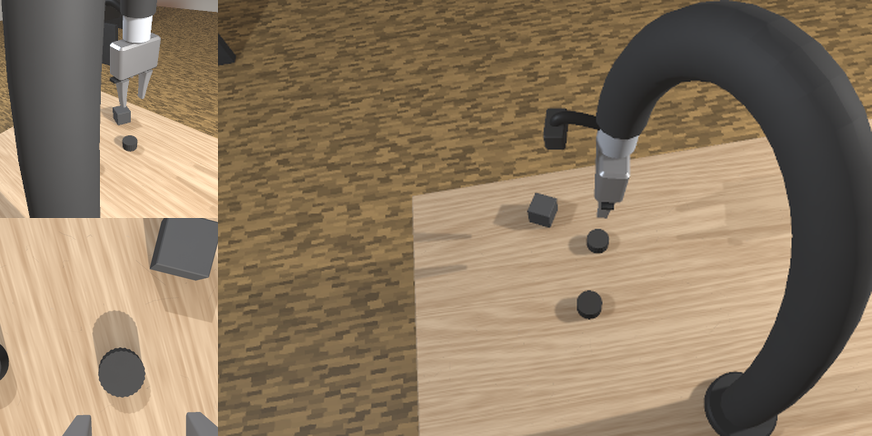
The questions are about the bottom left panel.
the cube @ (x=186, y=247) ↔ the cap @ (x=121, y=372) distance (cm)	10.1
camera-to-cube @ (x=186, y=247) distance (cm)	24.0
the surface at (x=162, y=304) range from camera (cm)	28.0
estimated depth of the cap @ (x=121, y=372) (cm)	26.4
straight-line distance the surface at (x=121, y=369) to the surface at (x=43, y=248) (cm)	11.2
less depth (the surface at (x=182, y=252) vs the surface at (x=43, y=248))	surface at (x=182, y=252)
distance between the surface at (x=129, y=235) and the surface at (x=162, y=304) (cm)	6.0
the surface at (x=129, y=235) distance to camera (cm)	27.6
